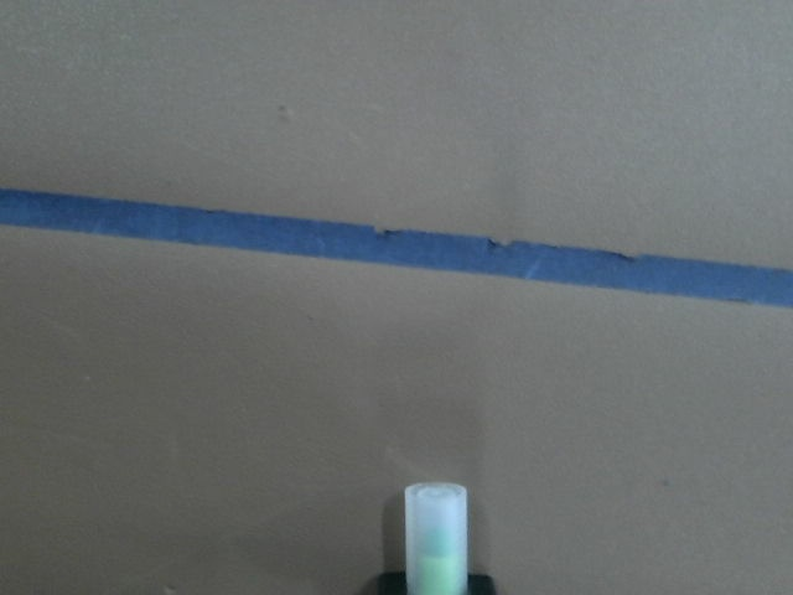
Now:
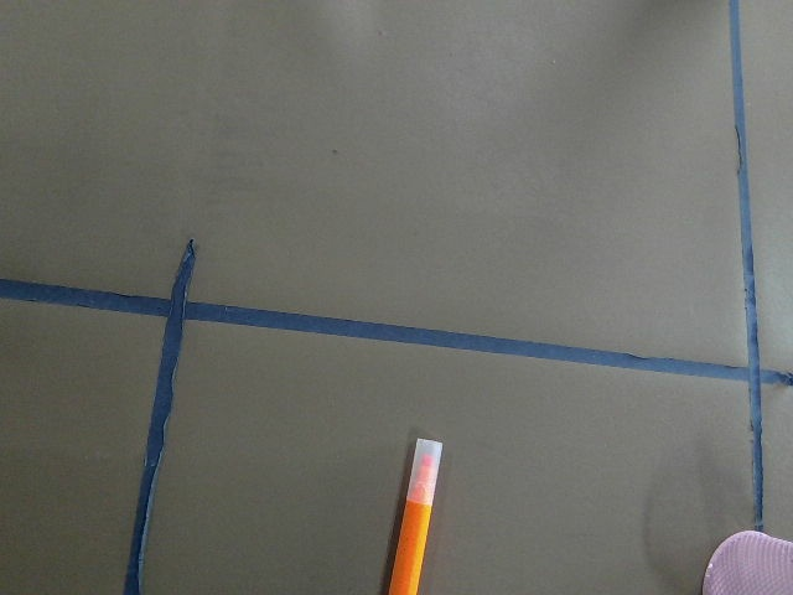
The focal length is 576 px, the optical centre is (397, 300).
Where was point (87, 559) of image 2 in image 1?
out of view
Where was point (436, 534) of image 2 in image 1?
out of view
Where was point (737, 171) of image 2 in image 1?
out of view
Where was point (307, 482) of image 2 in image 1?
out of view
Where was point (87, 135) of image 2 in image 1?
out of view
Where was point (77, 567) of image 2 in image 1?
out of view
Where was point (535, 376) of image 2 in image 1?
out of view
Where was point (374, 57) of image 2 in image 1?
out of view
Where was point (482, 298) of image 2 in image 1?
out of view
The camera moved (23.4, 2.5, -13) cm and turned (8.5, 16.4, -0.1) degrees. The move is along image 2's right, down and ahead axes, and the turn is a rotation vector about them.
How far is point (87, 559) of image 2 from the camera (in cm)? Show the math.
In image 1: out of view, so can't triangulate
Depth by eye: about 28.7 cm
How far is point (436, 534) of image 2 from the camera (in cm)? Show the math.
In image 1: out of view, so can't triangulate
Depth by eye: about 33.7 cm
